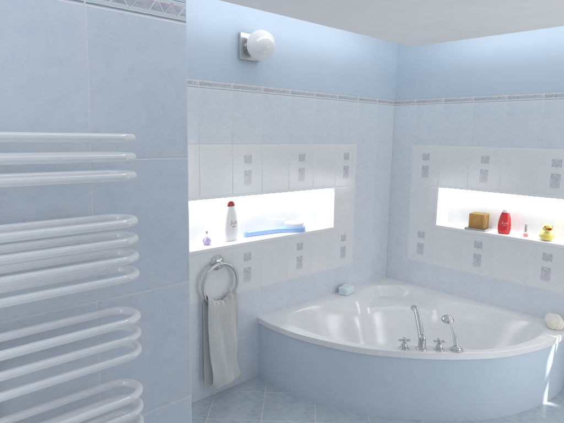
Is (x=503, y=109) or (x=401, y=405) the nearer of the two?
(x=401, y=405)

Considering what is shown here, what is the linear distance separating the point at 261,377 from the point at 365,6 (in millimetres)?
2523

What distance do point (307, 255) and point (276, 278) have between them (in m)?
0.34

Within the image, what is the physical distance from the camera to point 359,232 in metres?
4.16

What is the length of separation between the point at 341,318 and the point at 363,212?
0.92 metres

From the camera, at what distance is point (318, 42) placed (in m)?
3.55

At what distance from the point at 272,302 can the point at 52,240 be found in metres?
2.64

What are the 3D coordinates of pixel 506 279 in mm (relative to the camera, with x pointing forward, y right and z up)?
(3698, 1699, -515)

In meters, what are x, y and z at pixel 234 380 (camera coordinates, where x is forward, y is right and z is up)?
(3.40, -0.33, -1.18)

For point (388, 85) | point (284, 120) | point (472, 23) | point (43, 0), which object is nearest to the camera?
point (43, 0)

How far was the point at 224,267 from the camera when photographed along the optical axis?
3.21 m

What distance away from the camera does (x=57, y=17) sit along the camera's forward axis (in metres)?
1.01

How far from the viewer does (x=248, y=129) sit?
3.21 metres

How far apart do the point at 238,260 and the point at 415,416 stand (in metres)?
1.48

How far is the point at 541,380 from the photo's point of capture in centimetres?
318

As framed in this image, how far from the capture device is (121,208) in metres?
1.17

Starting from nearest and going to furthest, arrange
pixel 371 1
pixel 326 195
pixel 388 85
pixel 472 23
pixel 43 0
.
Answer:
1. pixel 43 0
2. pixel 371 1
3. pixel 472 23
4. pixel 326 195
5. pixel 388 85

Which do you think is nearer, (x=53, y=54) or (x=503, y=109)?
(x=53, y=54)

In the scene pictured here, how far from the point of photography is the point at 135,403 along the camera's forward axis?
45.1 inches

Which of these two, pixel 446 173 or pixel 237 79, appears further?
pixel 446 173

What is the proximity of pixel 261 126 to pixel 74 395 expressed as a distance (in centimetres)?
242

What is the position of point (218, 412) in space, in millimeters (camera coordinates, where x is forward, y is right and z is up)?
(3066, -399, -1264)

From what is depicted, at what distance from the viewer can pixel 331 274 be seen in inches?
156
